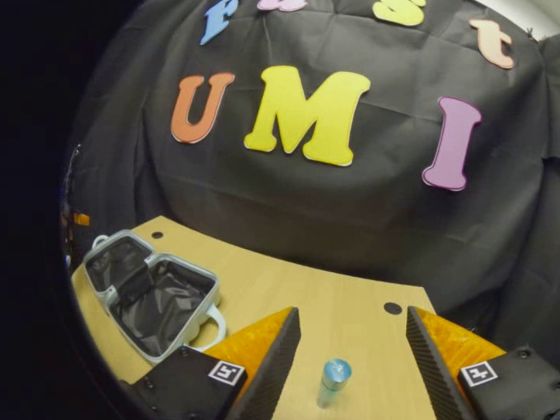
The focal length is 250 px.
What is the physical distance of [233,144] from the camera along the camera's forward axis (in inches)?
30.62

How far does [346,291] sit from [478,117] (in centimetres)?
70.9

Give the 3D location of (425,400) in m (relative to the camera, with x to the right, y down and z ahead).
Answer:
(0.230, 0.396, 0.276)

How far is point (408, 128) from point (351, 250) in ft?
1.48

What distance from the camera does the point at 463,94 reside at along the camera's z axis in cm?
53.9

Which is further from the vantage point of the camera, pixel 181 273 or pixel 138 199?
pixel 138 199

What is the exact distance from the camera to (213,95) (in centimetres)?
73.9

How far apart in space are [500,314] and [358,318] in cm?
62.6

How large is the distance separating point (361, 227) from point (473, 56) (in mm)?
753

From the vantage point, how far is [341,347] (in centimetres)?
44.1

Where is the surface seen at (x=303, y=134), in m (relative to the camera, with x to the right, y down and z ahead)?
(0.059, -0.249, 0.714)

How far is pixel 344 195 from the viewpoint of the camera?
705mm

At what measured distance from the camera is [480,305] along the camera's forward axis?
2.173 feet

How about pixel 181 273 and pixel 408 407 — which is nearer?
pixel 408 407

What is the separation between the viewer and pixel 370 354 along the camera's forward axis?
1.372 ft

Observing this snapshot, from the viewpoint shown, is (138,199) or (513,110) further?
(138,199)

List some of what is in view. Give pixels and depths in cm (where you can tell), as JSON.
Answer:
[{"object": "small blue bottle", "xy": [332, 382]}, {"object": "light wooden desk", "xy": [292, 284], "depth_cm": 66.3}, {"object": "suitcase", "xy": [151, 295]}]

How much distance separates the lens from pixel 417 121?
0.60 meters
